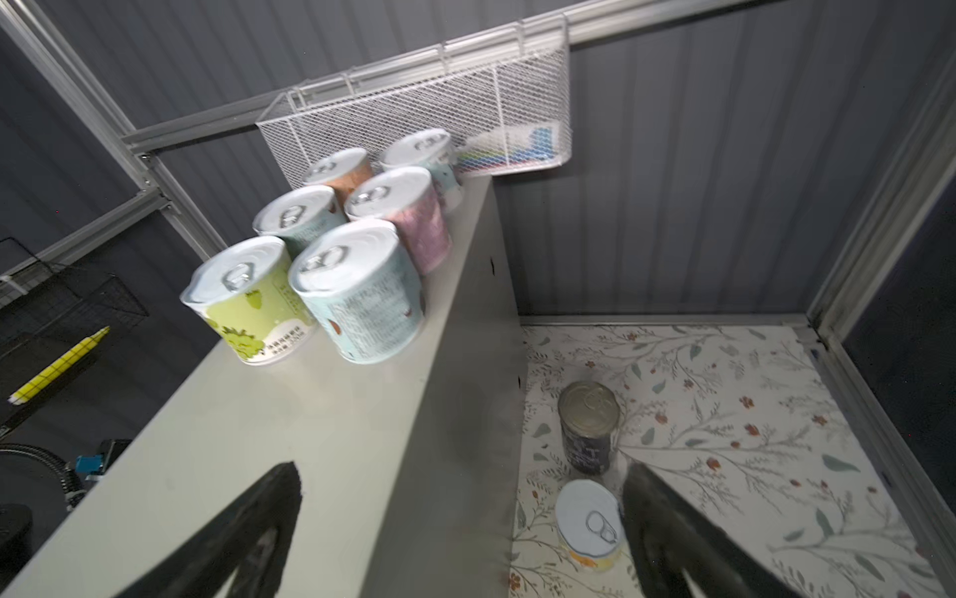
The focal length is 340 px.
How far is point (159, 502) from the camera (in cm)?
19.4
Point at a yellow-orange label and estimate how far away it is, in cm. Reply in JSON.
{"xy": [592, 561], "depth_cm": 36.5}
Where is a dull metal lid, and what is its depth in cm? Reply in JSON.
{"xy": [589, 430], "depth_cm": 40.3}
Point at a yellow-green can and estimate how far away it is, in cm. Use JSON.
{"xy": [248, 306], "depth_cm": 22.8}
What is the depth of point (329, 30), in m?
0.451
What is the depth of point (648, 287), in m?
0.605
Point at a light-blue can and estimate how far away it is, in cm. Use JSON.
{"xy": [362, 301], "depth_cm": 20.0}
